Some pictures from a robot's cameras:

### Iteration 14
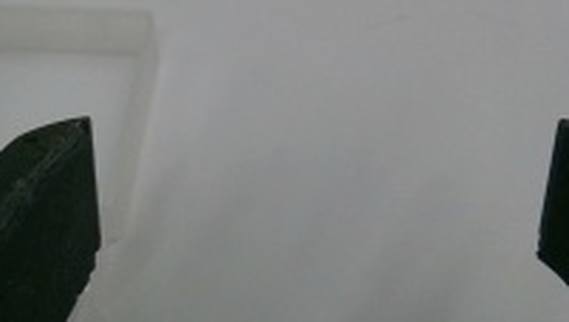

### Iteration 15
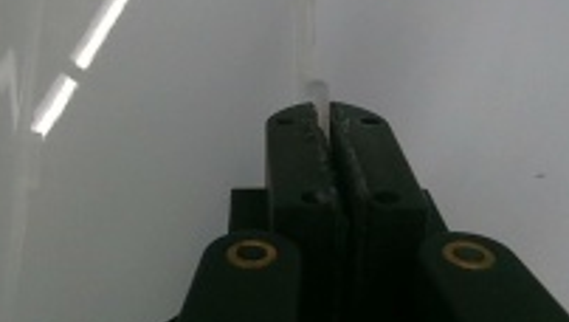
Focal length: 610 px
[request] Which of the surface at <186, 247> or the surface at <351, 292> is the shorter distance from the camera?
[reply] the surface at <351, 292>
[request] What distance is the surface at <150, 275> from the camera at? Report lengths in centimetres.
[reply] around 13.1 cm
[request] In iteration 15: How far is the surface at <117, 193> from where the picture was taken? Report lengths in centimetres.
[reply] around 14.7 cm
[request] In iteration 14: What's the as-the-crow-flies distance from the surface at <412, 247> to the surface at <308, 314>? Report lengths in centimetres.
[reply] around 3.6 cm
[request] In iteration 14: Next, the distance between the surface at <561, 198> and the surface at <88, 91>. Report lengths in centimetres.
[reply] around 16.2 cm
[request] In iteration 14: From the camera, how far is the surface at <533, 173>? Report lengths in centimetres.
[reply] around 19.4 cm
